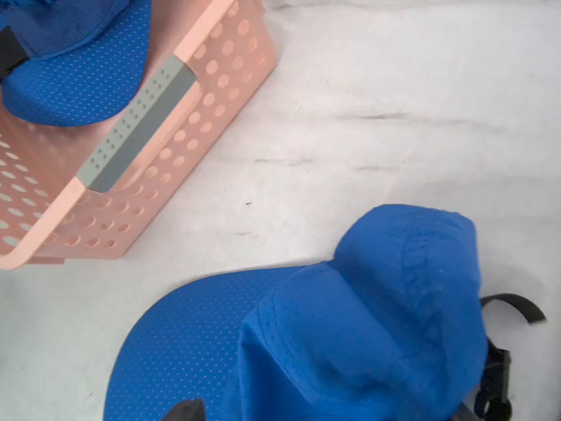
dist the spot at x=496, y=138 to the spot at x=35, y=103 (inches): 13.9
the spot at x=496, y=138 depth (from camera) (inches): 8.0
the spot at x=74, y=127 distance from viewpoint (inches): 12.2
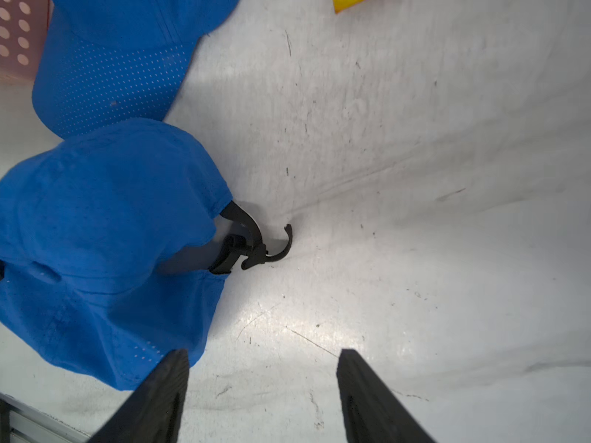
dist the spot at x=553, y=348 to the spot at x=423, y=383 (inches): 2.8
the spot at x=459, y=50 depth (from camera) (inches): 6.5
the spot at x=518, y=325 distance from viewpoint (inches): 6.7
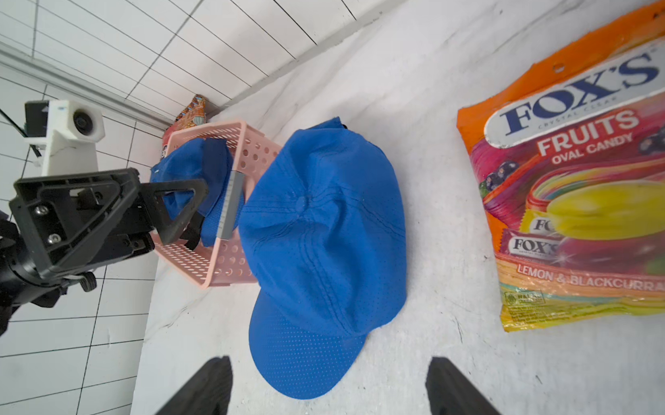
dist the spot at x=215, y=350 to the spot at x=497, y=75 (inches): 19.9
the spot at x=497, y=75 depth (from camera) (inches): 9.4
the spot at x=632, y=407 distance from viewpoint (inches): 6.0
